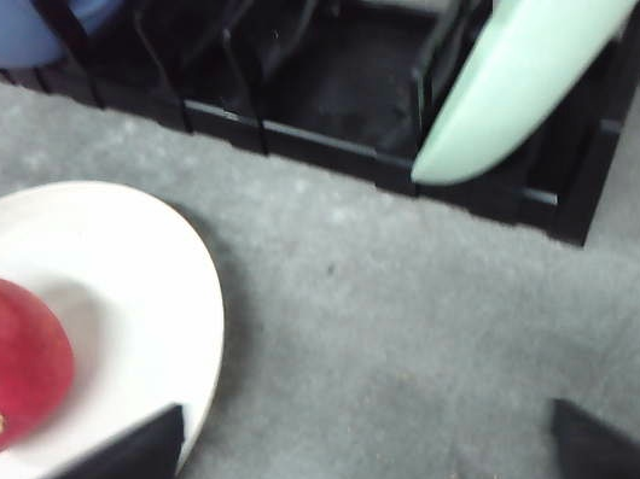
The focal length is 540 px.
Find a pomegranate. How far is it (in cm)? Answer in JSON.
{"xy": [21, 346], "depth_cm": 22.1}
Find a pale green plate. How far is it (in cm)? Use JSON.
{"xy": [535, 45], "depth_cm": 14.2}
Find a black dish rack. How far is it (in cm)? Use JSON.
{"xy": [337, 85], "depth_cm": 31.7}
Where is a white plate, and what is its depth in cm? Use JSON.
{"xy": [117, 264], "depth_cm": 28.4}
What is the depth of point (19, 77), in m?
0.363
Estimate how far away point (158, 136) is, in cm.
33.0
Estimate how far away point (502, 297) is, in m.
0.248
